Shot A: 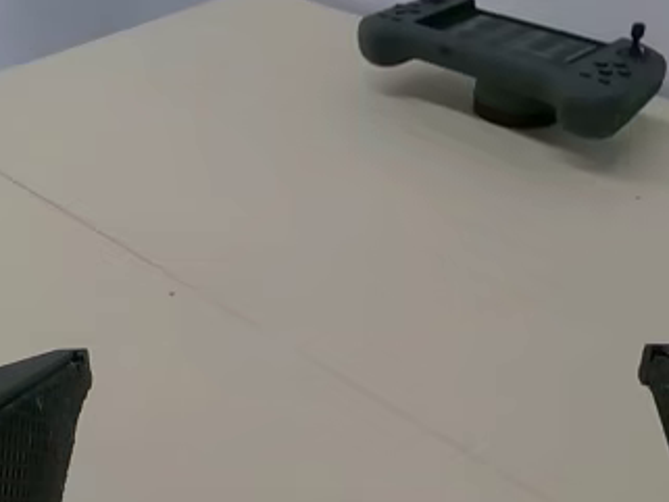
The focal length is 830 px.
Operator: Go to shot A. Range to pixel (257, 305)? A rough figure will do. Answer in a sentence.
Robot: The camera is separated from pixel (257, 305) by 41 centimeters.
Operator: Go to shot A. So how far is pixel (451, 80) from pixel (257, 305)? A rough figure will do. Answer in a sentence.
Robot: Pixel (257, 305) lies at a distance from pixel (451, 80) of about 31 centimeters.
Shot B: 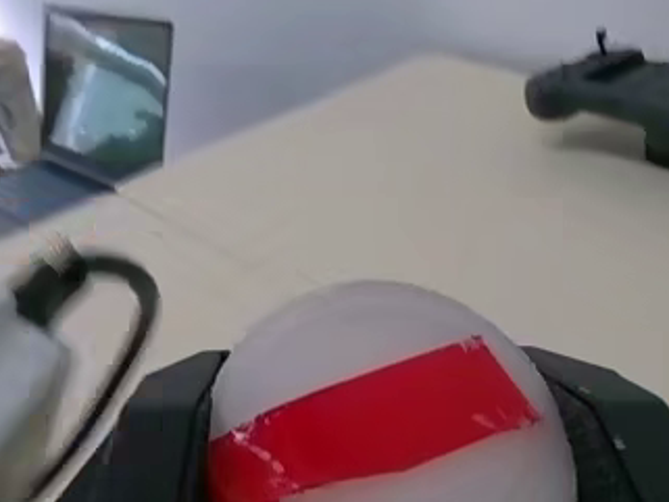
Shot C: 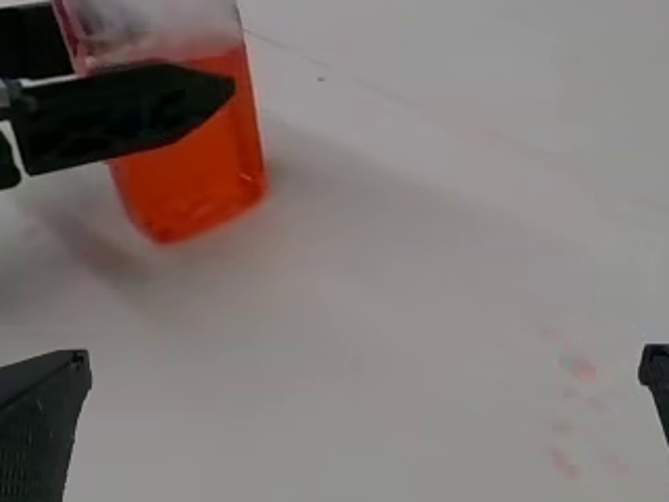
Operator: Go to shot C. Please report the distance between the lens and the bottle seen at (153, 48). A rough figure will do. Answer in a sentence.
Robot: The bottle seen at (153, 48) is at a depth of 27 centimeters.
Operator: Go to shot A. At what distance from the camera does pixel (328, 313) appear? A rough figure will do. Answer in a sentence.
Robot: The depth of pixel (328, 313) is 41 centimeters.
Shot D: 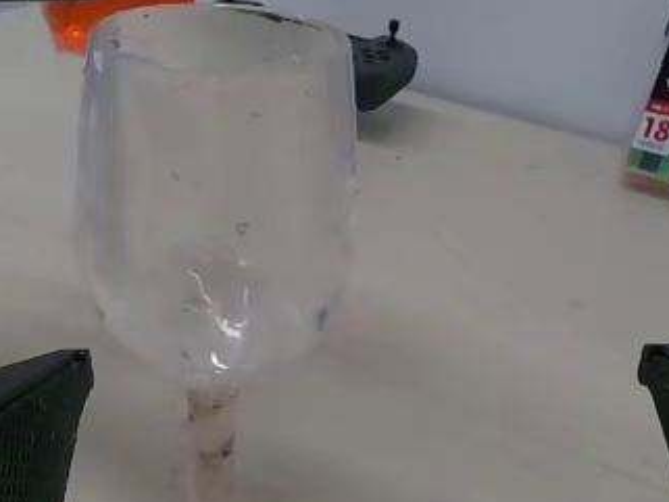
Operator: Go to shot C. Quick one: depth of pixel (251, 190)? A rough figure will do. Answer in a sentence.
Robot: The camera is separated from pixel (251, 190) by 33 centimeters.
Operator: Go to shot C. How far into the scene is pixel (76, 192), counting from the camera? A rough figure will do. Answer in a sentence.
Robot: Along the camera's viewing axis, pixel (76, 192) is 34 centimeters out.
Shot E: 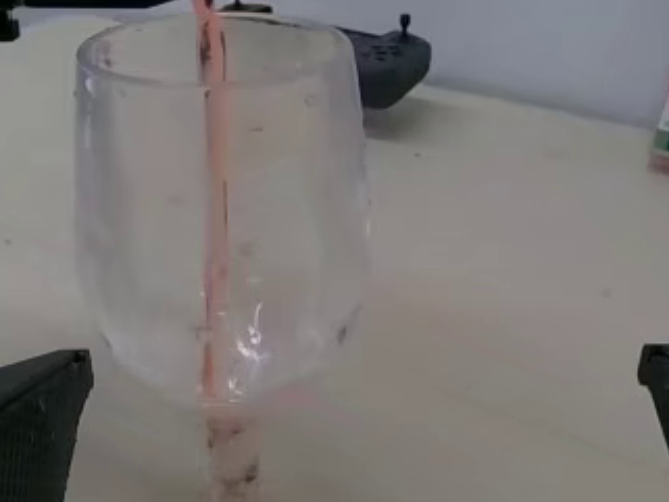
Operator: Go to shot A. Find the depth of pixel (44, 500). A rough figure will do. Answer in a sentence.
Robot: The estimated depth of pixel (44, 500) from the camera is 8 centimeters.
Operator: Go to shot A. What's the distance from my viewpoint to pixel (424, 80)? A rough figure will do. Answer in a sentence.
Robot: In camera coordinates, pixel (424, 80) has a depth of 65 centimeters.
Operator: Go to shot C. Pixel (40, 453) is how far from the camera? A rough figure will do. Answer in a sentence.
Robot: Pixel (40, 453) lies at roughly 8 centimeters from the camera.
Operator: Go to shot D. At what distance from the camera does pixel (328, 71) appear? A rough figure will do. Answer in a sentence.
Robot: In camera coordinates, pixel (328, 71) has a depth of 20 centimeters.
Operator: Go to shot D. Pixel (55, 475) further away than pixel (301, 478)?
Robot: No.
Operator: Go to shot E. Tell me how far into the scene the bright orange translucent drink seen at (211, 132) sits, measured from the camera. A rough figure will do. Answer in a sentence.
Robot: The bright orange translucent drink seen at (211, 132) is at a depth of 17 centimeters.
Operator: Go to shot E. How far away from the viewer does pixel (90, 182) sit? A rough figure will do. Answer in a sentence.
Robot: The z-distance from the camera to pixel (90, 182) is 18 centimeters.
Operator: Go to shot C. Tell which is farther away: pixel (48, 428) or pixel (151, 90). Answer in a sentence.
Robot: Comparing how far pixel (48, 428) and pixel (151, 90) are from the camera, the farther is pixel (151, 90).
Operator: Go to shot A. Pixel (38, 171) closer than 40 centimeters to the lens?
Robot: No.
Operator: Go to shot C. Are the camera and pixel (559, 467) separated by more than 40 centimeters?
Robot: No.
